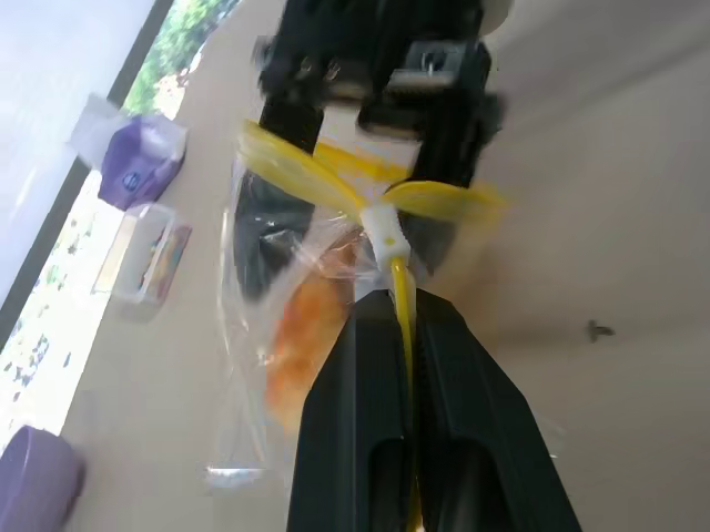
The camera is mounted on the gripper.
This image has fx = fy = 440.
[request] Depth estimate for point (509, 419), please.
[reply] Looks like 6.3 cm.
[request] which of point (536, 447) and point (639, 335) does the camera see from farther away
[reply] Point (639, 335) is further.
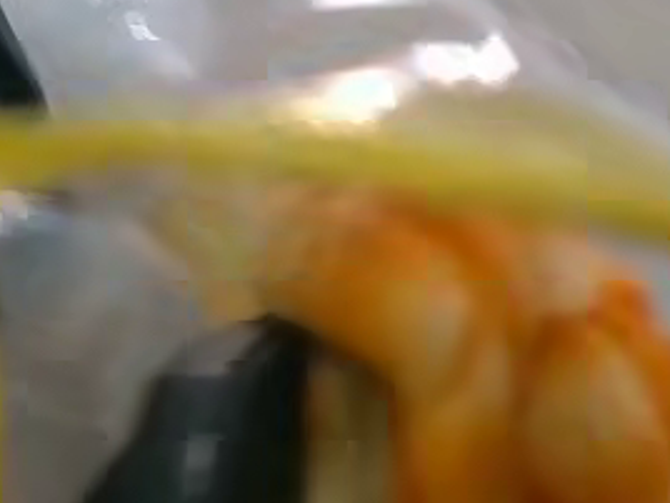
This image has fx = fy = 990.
[request] Depth estimate for point (556, 484), please.
[reply] Looks like 9.1 cm.
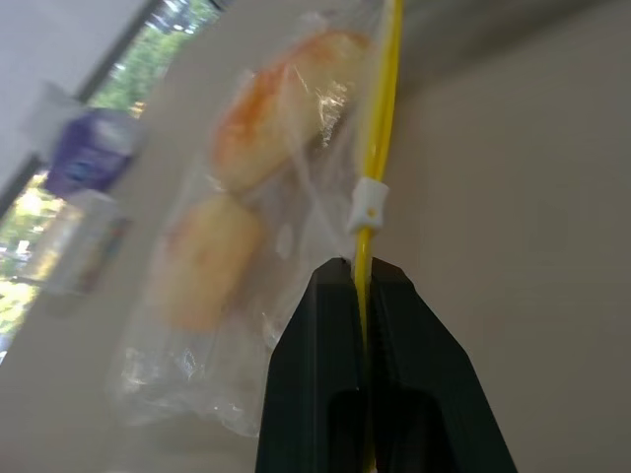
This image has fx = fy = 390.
[request] Depth estimate for the small white slider at (368, 206), please.
[reply] Looks like 8.7 cm.
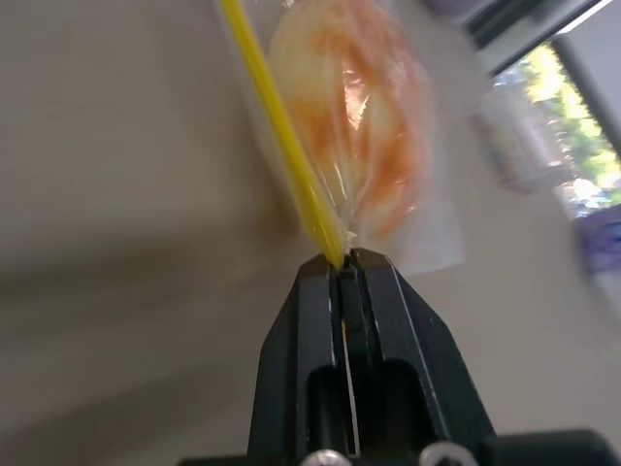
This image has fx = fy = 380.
[request] Depth estimate for the yellow-orange bun at (364, 125), please.
[reply] Looks like 10.8 cm.
